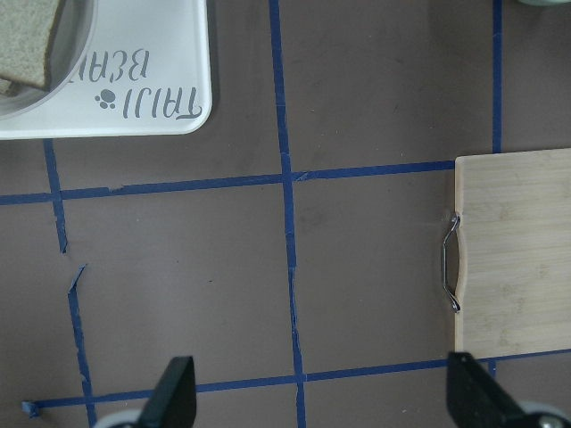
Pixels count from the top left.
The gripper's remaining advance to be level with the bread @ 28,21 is 0.23 m.
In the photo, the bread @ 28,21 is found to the left of the gripper.
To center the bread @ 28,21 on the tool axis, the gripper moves 0.24 m left and 0.20 m up.
